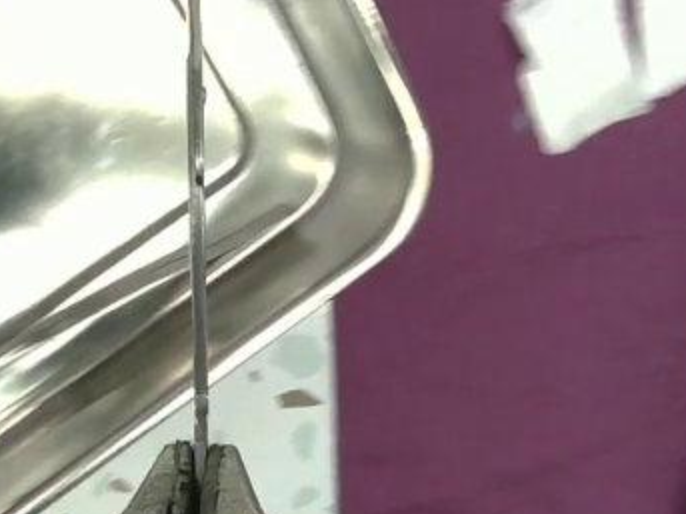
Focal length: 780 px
- Give the 3D distance separating the surface at (115, 217) and the surface at (357, 399).
A. 0.119 m B. 0.241 m
- A.
- Is it the surface at (357, 399) or the surface at (71, 255) that's closer to the camera?
A. the surface at (357, 399) B. the surface at (71, 255)
- B.
- Is the surface at (647, 199) less than 0.2 m out from the lens?
A. No B. Yes
- A.
